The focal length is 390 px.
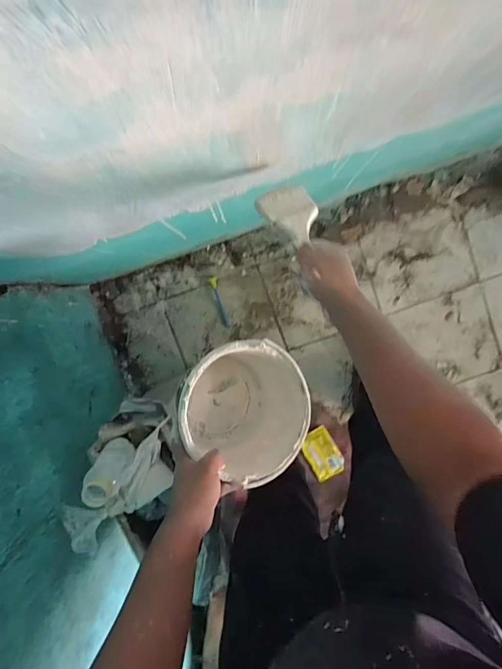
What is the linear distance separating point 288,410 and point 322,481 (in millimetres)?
716

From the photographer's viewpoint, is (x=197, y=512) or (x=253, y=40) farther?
(x=197, y=512)

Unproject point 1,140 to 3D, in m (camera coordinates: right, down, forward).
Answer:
(-0.180, -0.140, 0.280)

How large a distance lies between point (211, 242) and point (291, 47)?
0.846 m

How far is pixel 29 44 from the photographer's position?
0.204 metres

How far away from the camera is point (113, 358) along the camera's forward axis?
1117 millimetres

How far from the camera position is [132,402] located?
0.688 meters

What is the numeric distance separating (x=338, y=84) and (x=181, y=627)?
566 mm

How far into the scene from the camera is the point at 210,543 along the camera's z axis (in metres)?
0.677

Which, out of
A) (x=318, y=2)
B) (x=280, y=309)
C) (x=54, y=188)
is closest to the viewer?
(x=318, y=2)

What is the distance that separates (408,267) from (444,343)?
0.844ft

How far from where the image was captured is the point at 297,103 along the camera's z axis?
0.391m

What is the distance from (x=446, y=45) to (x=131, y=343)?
1.024m

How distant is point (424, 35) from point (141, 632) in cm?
60.0

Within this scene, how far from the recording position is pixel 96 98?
0.877ft

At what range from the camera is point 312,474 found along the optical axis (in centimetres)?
121.4

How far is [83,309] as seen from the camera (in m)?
1.023

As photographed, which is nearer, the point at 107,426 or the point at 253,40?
the point at 253,40

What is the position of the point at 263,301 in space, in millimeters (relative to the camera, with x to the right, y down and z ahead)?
(38, -97, 1163)

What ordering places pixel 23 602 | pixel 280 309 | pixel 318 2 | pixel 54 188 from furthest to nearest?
pixel 280 309, pixel 23 602, pixel 54 188, pixel 318 2

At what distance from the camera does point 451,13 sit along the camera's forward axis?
314 mm

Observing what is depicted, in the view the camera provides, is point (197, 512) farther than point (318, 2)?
Yes

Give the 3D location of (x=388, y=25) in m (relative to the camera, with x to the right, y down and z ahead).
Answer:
(0.107, -0.240, 0.302)
